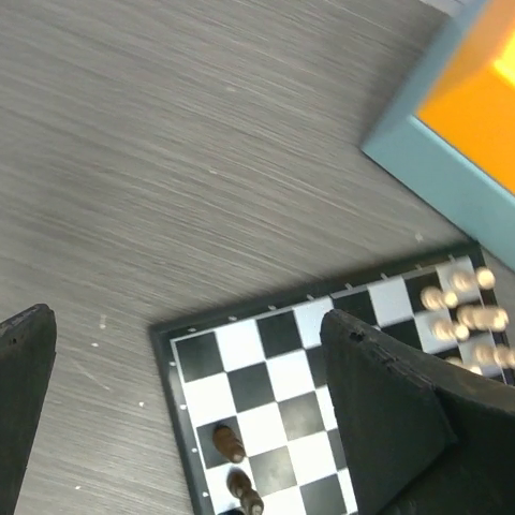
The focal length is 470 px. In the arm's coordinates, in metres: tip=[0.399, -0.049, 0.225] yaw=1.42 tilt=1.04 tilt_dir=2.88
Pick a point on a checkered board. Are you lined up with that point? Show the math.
Checkered board: pixel (240, 362)
Going straight down, the gripper lands at: (140, 325)
Offset right in the picture ≈ 0.073 m
Offset up in the picture ≈ -0.026 m
Picture right, in the arm's axes = (cos(yaw), sin(yaw)) = (cos(1.42), sin(1.42)) = (0.150, 0.989)
Picture up, in the arm's axes = (-sin(yaw), cos(yaw)) = (-0.989, 0.150)
Move = offset right * picture right + offset up * picture up = 0.073 * (0.150, 0.989) + (-0.026) * (-0.989, 0.150) = (0.037, 0.068) m
New position = tip + move = (0.399, -0.049) + (0.037, 0.068) = (0.436, 0.019) m
Distance to move = sqrt(0.037^2 + 0.068^2) = 0.077 m
Lined up (within 0.02 m)? 0.077 >= 0.02, so no
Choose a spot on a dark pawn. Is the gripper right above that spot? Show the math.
Dark pawn: pixel (237, 480)
Going straight down, the gripper lands at: (140, 325)
Offset right in the picture ≈ 0.068 m
Offset up in the picture ≈ -0.108 m
Picture right, in the arm's axes = (cos(yaw), sin(yaw)) = (cos(1.42), sin(1.42)) = (0.150, 0.989)
Picture up, in the arm's axes = (-sin(yaw), cos(yaw)) = (-0.989, 0.150)
Move = offset right * picture right + offset up * picture up = 0.068 * (0.150, 0.989) + (-0.108) * (-0.989, 0.150) = (0.117, 0.051) m
New position = tip + move = (0.399, -0.049) + (0.117, 0.051) = (0.516, 0.002) m
Distance to move = sqrt(0.117^2 + 0.051^2) = 0.128 m
Lined up (within 0.02 m)? 0.128 >= 0.02, so no
